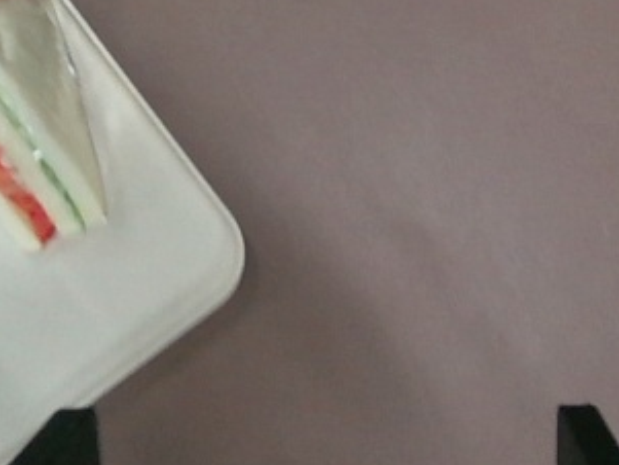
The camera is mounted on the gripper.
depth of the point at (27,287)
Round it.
18 inches
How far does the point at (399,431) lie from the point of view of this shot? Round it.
18 inches
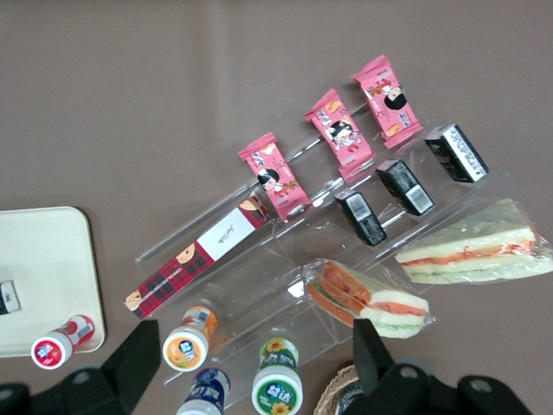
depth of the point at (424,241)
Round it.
15 inches
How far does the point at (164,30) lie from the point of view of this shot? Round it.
21 inches
